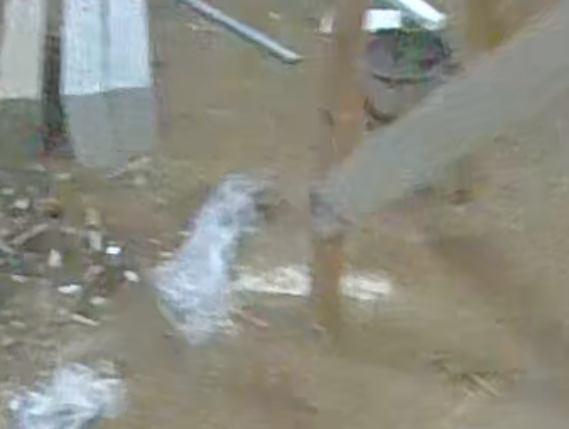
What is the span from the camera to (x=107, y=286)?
6.442 ft

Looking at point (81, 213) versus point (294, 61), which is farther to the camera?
point (294, 61)

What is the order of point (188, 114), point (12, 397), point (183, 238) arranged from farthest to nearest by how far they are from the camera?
point (188, 114) > point (183, 238) > point (12, 397)

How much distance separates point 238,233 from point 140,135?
474 mm

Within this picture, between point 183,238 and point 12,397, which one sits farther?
point 183,238

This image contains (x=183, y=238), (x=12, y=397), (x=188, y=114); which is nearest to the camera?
(x=12, y=397)

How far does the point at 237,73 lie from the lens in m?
2.587

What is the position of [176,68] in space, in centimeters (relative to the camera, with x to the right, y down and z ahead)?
(-30.0, -40.4, 262.2)

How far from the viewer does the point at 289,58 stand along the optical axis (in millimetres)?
2605

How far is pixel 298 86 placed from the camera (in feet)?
8.499

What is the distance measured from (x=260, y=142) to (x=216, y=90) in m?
0.187

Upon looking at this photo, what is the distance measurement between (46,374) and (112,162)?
702 millimetres

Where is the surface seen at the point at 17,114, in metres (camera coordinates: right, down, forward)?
(-0.690, -0.261, 2.416)

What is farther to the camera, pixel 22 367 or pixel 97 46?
pixel 97 46

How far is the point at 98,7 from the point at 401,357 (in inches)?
48.31

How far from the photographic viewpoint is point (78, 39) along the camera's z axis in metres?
2.367

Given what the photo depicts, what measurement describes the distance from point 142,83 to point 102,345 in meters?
0.889

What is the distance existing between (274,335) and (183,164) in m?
0.800

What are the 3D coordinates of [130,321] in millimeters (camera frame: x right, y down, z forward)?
(-299, 208, 1816)

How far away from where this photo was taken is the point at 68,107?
2.269 meters

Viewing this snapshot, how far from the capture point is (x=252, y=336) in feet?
5.988

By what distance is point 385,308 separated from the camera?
69.86 inches

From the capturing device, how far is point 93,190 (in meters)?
2.297
